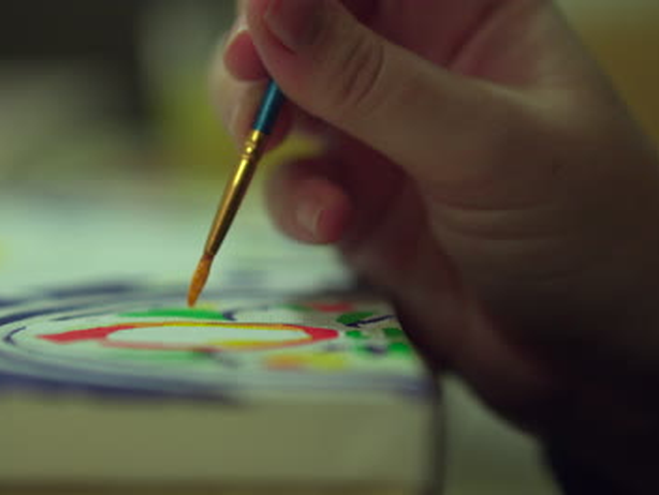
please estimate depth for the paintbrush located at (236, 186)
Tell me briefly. Looks like 21.9 centimetres.
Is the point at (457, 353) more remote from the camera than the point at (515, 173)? Yes.
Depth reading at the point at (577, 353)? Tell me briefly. Approximately 24.0 centimetres.
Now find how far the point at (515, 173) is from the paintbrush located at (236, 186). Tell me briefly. Around 4.9 centimetres.
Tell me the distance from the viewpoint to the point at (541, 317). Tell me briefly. About 23.7 centimetres.
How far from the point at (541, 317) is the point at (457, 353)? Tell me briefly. Close to 2.7 centimetres.
